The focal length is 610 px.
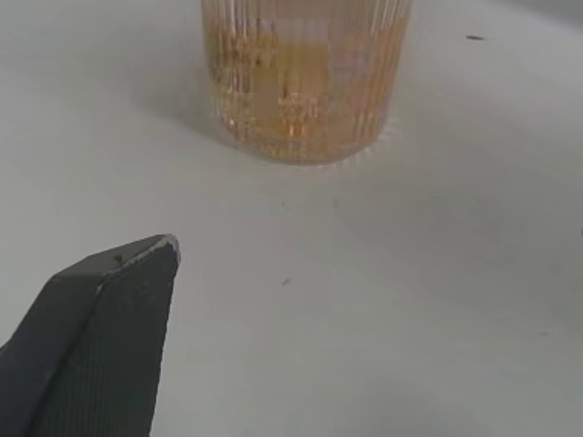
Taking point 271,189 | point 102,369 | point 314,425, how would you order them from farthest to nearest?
point 271,189
point 314,425
point 102,369

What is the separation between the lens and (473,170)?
7.98 inches

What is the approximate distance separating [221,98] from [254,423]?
0.11 metres

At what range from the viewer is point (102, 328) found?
0.07 metres

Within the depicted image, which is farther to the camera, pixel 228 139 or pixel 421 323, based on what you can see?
pixel 228 139

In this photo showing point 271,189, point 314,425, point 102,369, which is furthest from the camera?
point 271,189

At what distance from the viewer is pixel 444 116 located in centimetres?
21.9

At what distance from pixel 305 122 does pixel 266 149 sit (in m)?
0.02

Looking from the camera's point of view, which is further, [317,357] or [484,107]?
[484,107]

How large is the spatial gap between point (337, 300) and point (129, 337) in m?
0.10

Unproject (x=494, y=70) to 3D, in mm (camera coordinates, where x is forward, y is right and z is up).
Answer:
(237, 81, 60)

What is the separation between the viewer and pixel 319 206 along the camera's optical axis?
0.19 m

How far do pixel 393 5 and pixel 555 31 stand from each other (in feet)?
0.38

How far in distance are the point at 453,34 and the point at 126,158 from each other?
14.4 centimetres

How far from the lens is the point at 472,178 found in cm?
20.1

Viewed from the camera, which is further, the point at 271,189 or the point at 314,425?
the point at 271,189

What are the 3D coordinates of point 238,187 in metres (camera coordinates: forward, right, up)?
(0.196, -0.017, 0.010)

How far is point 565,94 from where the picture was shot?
0.23 meters

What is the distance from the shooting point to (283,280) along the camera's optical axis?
0.17 meters

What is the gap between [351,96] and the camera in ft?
0.65

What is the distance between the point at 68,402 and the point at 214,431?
0.09 m

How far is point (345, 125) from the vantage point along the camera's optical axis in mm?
205

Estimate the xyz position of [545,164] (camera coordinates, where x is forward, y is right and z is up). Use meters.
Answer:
(0.205, 0.088, 0.019)
